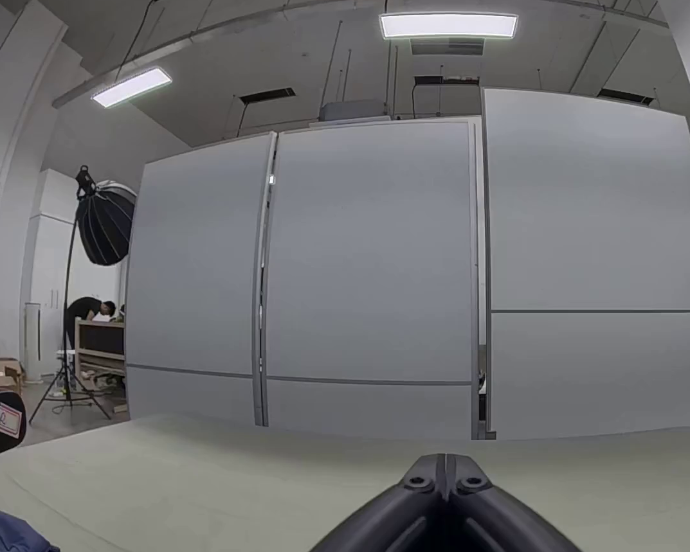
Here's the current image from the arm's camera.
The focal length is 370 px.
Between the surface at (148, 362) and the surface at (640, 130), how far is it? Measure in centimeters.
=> 293 centimeters
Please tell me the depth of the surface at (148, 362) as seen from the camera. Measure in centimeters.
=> 191 centimeters
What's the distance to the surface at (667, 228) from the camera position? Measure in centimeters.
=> 125 centimeters
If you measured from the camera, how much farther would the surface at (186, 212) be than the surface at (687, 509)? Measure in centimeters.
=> 160 centimeters
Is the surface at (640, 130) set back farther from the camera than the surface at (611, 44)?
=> nope
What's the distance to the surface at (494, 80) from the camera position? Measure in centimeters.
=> 615 centimeters
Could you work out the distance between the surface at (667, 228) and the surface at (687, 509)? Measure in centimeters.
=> 144 centimeters
